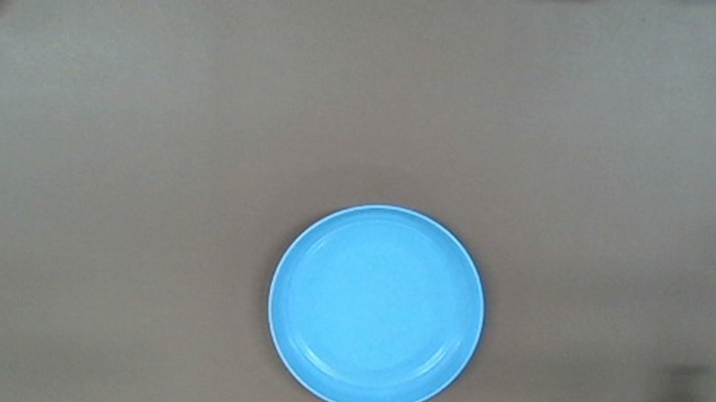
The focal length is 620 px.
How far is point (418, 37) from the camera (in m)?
0.54
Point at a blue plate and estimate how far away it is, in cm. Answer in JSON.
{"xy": [375, 299], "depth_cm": 58.3}
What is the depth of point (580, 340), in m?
0.60
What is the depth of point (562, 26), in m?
0.54
